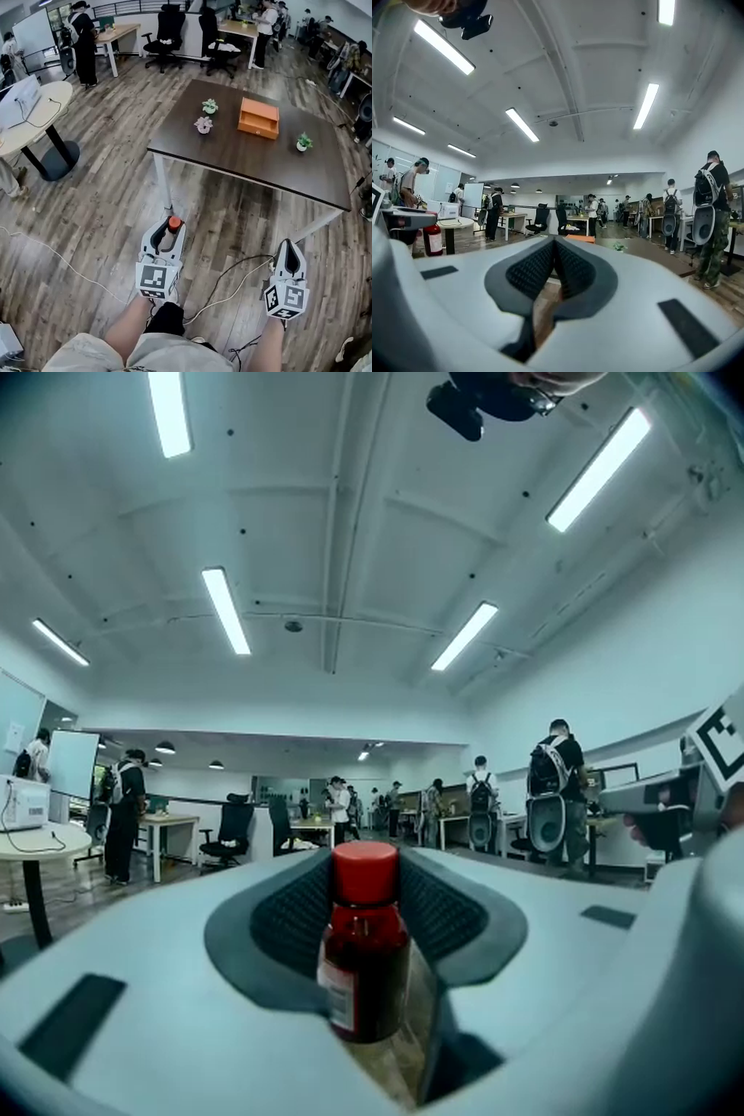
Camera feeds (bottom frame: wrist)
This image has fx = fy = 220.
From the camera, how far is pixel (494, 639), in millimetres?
2973 mm.

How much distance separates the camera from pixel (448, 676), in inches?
157 in.

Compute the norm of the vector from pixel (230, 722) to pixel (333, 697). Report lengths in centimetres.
179 cm.

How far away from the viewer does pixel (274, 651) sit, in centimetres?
341 cm.

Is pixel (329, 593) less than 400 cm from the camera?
Yep.

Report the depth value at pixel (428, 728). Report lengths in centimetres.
399 cm.

